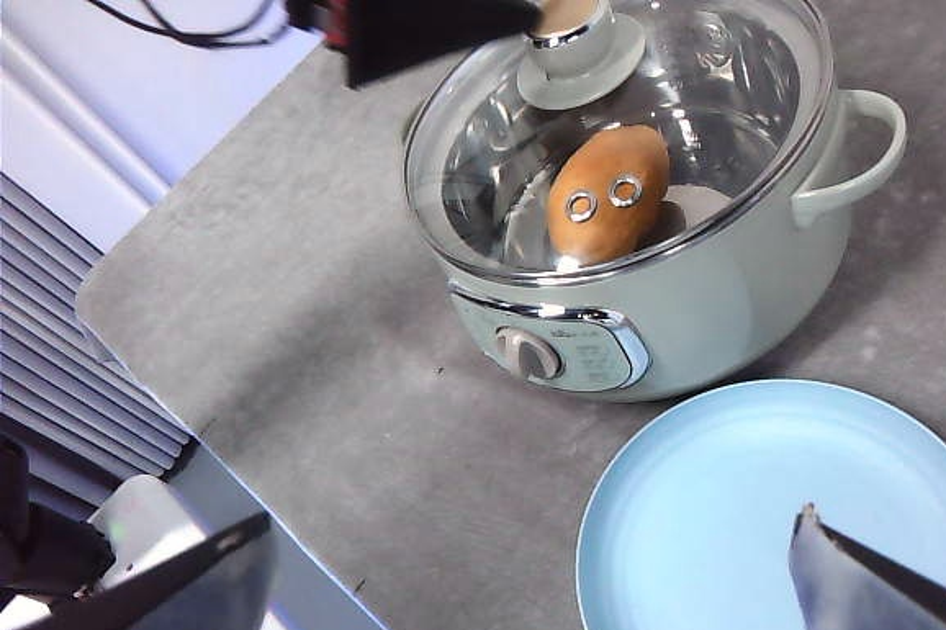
Q: Hit the orange-brown potato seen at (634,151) sideways toward the nearest side edge of the frame. Which way is that, left or right?
A: right
Q: Is 'go right' good advice for getting the gripper to the orange-brown potato, judging by the camera view?
A: yes
